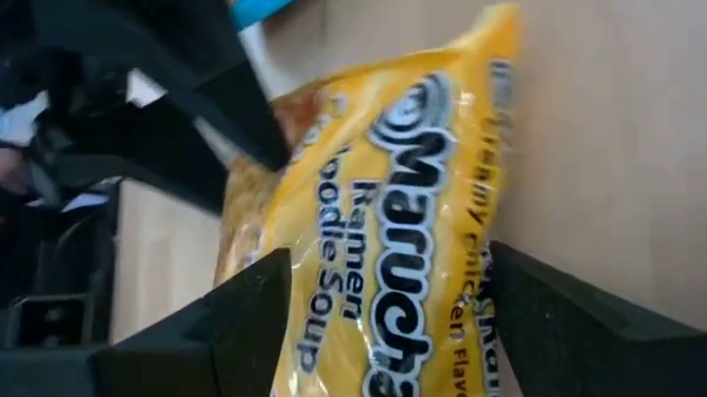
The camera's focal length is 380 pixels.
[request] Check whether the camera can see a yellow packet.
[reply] yes
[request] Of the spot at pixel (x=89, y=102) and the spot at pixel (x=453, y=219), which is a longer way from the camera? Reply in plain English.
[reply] Of the spot at pixel (x=89, y=102) and the spot at pixel (x=453, y=219), the more distant from the viewpoint is the spot at pixel (x=89, y=102).
